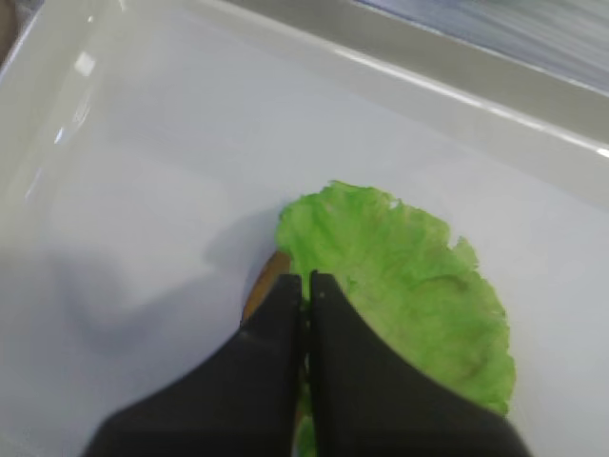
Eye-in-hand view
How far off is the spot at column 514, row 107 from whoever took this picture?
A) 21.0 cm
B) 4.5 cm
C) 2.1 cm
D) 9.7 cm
A

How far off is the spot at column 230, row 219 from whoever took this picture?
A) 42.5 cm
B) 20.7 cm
B

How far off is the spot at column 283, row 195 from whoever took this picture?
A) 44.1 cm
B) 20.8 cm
B

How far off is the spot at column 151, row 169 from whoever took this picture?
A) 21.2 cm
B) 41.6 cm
A

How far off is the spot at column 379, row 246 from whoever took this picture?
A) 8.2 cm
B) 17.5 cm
B

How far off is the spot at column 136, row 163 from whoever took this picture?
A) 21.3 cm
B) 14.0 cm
A

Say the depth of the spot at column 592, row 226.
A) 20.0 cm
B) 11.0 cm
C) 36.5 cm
A

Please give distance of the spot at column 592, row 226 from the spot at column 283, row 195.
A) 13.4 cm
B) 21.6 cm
A

